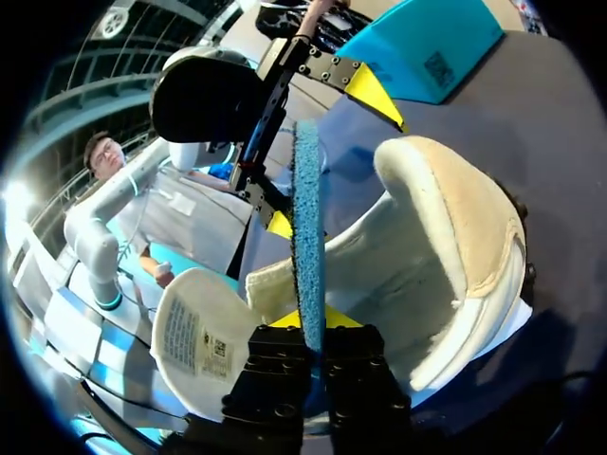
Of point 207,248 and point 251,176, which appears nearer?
point 251,176

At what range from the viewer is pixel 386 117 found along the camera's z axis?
79mm

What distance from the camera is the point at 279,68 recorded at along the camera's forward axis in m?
0.105

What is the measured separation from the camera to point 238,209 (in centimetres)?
84.3

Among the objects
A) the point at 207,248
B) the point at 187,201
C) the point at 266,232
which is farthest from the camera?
the point at 207,248

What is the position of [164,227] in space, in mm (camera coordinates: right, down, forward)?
(-621, -25, 642)

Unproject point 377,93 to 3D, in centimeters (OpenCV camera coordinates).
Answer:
(2.8, -6.6, 7.5)

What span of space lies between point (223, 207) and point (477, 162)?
86.6 cm

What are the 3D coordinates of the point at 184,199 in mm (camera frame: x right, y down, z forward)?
(-542, -137, 681)

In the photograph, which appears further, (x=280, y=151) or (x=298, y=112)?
(x=280, y=151)

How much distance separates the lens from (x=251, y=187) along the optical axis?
150mm

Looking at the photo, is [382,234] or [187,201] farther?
[187,201]

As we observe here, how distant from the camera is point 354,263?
0.117 meters

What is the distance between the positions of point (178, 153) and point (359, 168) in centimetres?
29.1

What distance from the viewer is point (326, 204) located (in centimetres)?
33.9

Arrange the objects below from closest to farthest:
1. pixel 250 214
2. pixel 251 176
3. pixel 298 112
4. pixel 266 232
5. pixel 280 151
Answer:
1. pixel 251 176
2. pixel 266 232
3. pixel 250 214
4. pixel 298 112
5. pixel 280 151

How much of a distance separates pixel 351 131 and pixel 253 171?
0.328 m

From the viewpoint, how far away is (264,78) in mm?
110

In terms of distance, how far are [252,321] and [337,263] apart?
67 mm

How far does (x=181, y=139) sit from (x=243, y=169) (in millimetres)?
58

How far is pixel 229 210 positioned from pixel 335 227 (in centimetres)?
67.2

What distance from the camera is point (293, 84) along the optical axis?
143.2 centimetres

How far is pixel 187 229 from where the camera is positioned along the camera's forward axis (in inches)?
27.37
